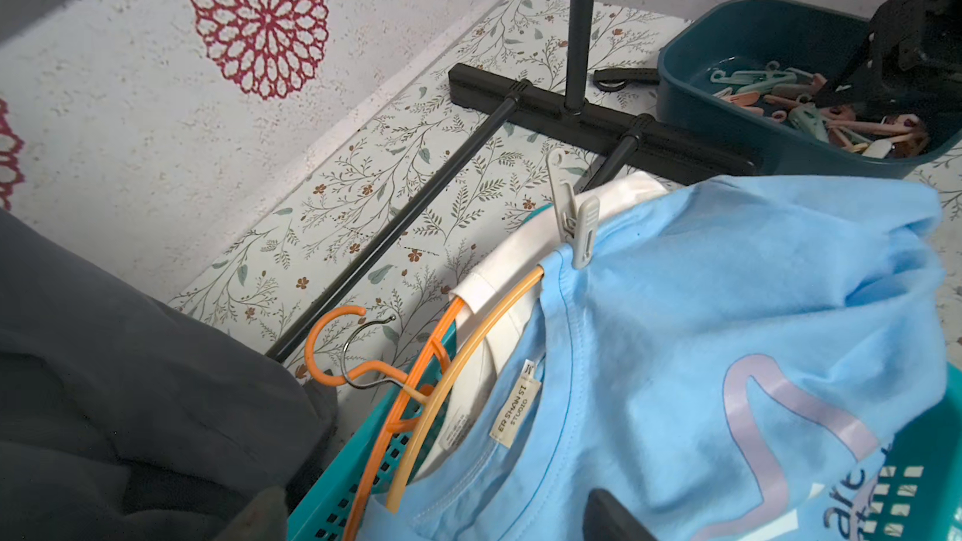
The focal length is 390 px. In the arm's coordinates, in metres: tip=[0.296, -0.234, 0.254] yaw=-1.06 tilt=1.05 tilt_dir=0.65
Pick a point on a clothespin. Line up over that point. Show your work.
Clothespin: pixel (577, 220)
Spot straight below the gripper: (501, 533)
Gap right in the picture: about 0.061 m
Gap up in the picture: about 0.150 m
Picture right, in the arm's axes = (cos(yaw), sin(yaw)) = (cos(-1.06), sin(-1.06)) = (0.489, -0.872)
Picture up, in the arm's axes = (-sin(yaw), cos(yaw)) = (0.872, 0.489)
Move = gap right * picture right + gap up * picture up = 0.061 * (0.489, -0.872) + 0.150 * (0.872, 0.489) = (0.161, 0.020) m
Target = tip + move = (0.296, -0.234) + (0.161, 0.020) = (0.457, -0.214) m
Length of the move = sqrt(0.161^2 + 0.020^2) = 0.162 m
Lined up before moving (within 0.02 m)? 0.162 >= 0.02, so no
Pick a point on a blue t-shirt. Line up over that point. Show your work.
Blue t-shirt: pixel (737, 354)
Spot straight below the gripper: (501, 533)
Gap right in the picture: about 0.129 m
Gap up in the picture: about 0.073 m
Picture right, in the arm's axes = (cos(yaw), sin(yaw)) = (cos(-1.06), sin(-1.06)) = (0.489, -0.872)
Picture up, in the arm's axes = (-sin(yaw), cos(yaw)) = (0.872, 0.489)
Move = gap right * picture right + gap up * picture up = 0.129 * (0.489, -0.872) + 0.073 * (0.872, 0.489) = (0.127, -0.077) m
Target = tip + move = (0.296, -0.234) + (0.127, -0.077) = (0.423, -0.311) m
Length of the move = sqrt(0.127^2 + (-0.077)^2) = 0.149 m
Lined up before moving (within 0.02 m)? 0.149 >= 0.02, so no
